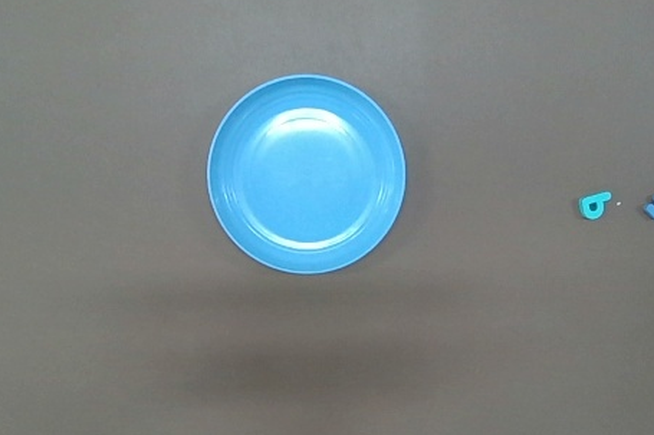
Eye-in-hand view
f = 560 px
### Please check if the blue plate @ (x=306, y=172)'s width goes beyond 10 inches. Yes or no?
No

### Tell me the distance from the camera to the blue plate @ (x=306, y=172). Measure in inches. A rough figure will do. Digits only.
23

